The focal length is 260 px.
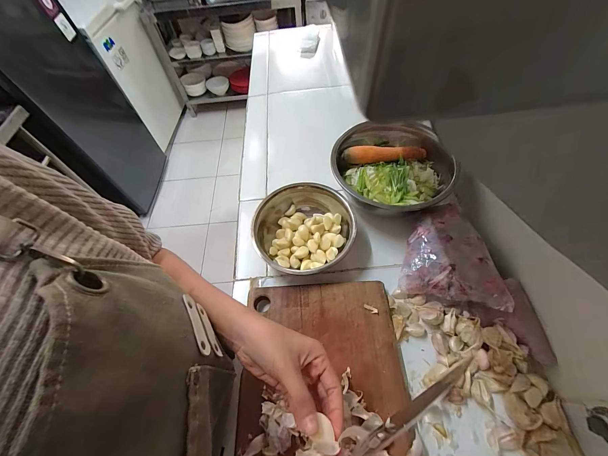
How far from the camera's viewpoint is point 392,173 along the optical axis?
49.2 cm

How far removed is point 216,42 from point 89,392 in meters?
2.442

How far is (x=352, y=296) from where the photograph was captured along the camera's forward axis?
16.44 inches

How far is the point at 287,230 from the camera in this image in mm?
486

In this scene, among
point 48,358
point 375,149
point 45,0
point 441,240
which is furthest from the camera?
point 45,0

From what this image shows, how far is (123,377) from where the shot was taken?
6.41 inches

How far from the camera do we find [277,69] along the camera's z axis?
1116 millimetres

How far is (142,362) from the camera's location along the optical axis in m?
0.179

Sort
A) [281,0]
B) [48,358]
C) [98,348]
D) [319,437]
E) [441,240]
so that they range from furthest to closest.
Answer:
[281,0]
[441,240]
[319,437]
[98,348]
[48,358]

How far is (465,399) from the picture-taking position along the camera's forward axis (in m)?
0.349

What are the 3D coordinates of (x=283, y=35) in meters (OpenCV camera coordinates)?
(-0.078, -0.746, 1.005)

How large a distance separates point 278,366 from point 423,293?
26.8cm

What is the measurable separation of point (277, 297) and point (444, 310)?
26.3 centimetres

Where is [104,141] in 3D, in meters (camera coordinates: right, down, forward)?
(-1.409, -0.614, 1.836)

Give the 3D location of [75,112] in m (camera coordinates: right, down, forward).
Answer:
(-1.517, -0.763, 1.719)

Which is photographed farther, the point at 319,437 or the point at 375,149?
the point at 375,149

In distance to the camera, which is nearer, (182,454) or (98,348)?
(98,348)

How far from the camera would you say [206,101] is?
228.0cm

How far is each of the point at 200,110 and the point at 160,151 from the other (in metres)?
0.589

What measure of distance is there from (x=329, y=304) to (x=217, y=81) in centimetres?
234.8

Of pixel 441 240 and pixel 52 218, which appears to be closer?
pixel 52 218

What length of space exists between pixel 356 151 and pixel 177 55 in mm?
2196

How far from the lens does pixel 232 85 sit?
2.154 m
